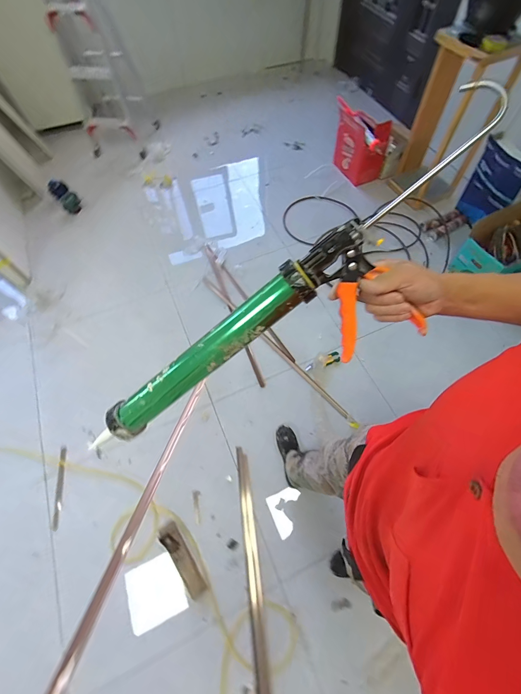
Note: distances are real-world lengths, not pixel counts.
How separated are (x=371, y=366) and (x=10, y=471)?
1784mm

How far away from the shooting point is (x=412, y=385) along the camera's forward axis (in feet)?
5.36

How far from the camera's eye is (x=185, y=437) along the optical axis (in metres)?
1.48

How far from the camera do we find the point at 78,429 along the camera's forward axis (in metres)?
1.64

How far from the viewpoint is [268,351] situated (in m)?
1.67

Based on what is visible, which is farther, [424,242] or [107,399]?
[424,242]

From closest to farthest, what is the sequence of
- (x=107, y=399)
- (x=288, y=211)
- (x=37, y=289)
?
1. (x=107, y=399)
2. (x=37, y=289)
3. (x=288, y=211)

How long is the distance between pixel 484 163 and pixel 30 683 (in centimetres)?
344.4

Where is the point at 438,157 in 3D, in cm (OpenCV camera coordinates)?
(126.4, -134.2, 207.8)

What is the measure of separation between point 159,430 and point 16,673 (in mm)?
925

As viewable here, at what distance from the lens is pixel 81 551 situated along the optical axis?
1429 mm

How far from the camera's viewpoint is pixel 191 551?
131.9cm

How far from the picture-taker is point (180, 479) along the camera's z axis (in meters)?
1.39

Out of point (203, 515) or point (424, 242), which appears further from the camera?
point (424, 242)

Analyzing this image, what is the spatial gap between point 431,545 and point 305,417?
1.36m

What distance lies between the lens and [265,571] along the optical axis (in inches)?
51.04

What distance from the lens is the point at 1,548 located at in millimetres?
1405

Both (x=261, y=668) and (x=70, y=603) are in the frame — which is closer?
(x=261, y=668)

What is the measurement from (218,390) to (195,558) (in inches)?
27.31

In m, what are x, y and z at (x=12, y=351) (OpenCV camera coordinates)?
(-1.378, 0.019, 1.849)

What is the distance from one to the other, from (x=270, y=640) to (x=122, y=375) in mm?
1399

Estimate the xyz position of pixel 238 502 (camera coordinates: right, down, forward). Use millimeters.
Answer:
(-86, 680, 1418)

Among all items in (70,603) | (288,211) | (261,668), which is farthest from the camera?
(288,211)
